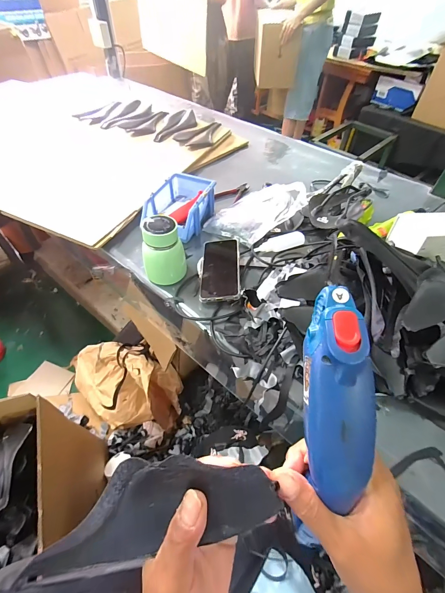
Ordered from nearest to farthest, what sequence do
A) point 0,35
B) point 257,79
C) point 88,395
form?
1. point 88,395
2. point 0,35
3. point 257,79

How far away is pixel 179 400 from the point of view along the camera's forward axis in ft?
3.419

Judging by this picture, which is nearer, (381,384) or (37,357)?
(381,384)

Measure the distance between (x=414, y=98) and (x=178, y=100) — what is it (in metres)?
1.939

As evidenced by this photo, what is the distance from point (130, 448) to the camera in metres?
1.069

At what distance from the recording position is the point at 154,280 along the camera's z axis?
1.885ft

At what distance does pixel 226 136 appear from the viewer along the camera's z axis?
3.226 feet

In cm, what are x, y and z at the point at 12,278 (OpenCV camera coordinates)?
(-114.2, -9.7, 155.2)

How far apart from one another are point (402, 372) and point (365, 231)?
0.229 m

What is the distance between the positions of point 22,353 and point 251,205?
140.5 cm

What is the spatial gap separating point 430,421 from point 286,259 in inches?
14.50

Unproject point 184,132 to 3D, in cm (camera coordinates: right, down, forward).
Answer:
(-13.1, -55.8, 97.1)

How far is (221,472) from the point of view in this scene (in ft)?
0.606

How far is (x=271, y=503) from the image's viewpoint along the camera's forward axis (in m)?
0.182

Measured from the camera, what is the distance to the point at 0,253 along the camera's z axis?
167.7 cm

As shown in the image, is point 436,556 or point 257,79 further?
point 257,79

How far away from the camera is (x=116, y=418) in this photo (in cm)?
109.9

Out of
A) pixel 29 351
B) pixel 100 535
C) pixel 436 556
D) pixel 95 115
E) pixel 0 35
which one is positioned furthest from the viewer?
pixel 0 35

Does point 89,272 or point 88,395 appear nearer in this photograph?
point 88,395

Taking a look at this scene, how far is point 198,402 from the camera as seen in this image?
1.054 metres

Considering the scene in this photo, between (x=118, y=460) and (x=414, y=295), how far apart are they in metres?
1.101

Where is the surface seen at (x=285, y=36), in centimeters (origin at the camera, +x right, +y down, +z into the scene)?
(41.9, -171.8, 189.0)

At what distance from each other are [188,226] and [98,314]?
0.995 meters
